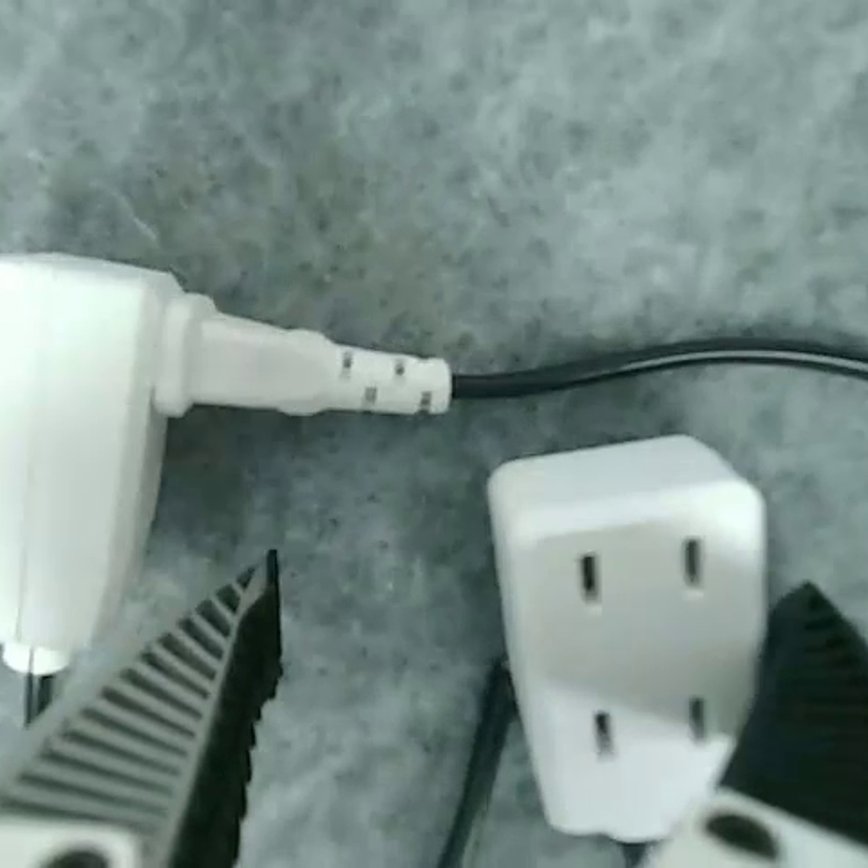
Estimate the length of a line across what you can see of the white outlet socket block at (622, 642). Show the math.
True size ≈ 3.4 cm
Opposite edges: (508, 657), (763, 625)
Size in pixels = √((763 - 508)² + (657 - 625)²) = 257 px
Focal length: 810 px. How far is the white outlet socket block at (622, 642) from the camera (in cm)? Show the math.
Distance = focal length · true size / size in pixels = 810 · 3.4 / 257 = 10.7 cm
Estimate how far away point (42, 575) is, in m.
0.112
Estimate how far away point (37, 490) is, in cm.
10.9
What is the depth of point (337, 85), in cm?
11.9
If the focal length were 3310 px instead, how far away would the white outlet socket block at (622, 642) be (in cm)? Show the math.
Distance = focal length · true size / size in pixels = 3310 · 3.4 / 257 = 43.8 cm
